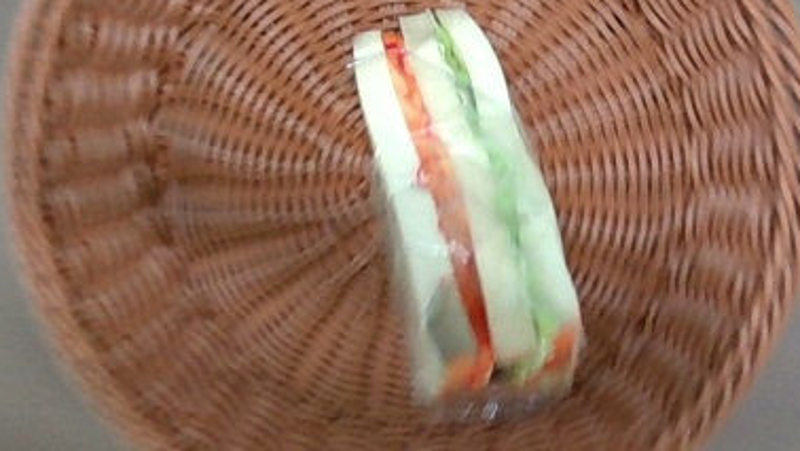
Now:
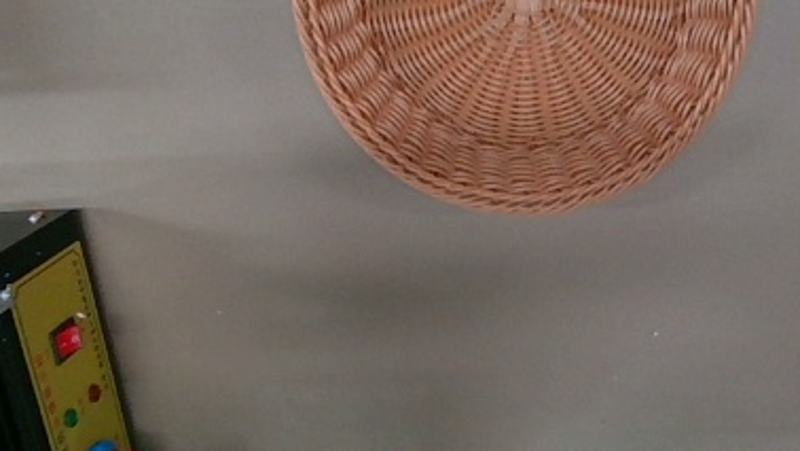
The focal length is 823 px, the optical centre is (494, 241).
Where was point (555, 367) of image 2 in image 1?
out of view
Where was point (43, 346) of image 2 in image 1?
out of view
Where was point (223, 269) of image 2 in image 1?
out of view
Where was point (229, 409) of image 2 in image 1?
out of view
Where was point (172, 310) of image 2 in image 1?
out of view
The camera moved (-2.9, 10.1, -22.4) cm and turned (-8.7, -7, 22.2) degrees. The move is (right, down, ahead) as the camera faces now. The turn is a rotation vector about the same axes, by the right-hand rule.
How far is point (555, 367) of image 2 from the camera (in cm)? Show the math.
In image 1: out of view, so can't triangulate
Depth by eye ≈ 66.3 cm
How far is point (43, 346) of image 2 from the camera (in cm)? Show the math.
In image 1: out of view, so can't triangulate
Depth by eye ≈ 57.5 cm
